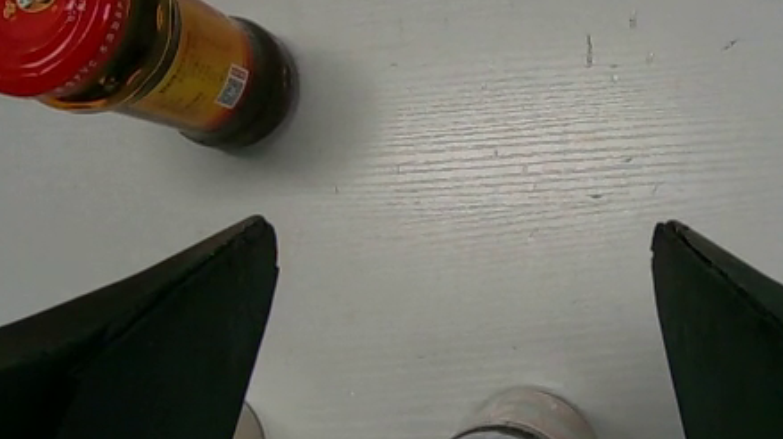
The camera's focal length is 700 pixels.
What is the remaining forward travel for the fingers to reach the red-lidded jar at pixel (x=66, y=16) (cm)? About 9.8 cm.
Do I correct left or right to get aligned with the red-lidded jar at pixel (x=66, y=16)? My answer: left.
